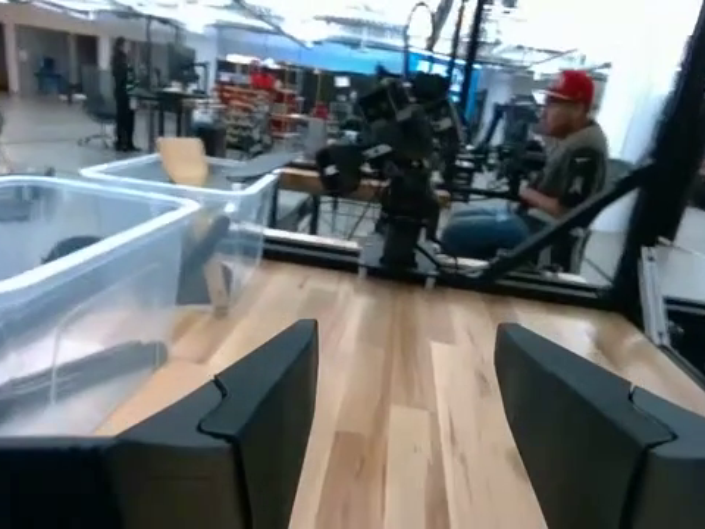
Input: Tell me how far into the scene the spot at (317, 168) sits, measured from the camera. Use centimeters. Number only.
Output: 61.4
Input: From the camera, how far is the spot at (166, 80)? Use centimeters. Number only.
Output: 428.6
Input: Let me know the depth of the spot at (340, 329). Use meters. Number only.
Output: 0.555
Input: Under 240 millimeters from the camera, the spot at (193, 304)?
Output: Nope
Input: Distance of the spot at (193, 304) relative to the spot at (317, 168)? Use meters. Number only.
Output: 0.229
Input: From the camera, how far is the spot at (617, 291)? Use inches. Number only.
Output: 29.8
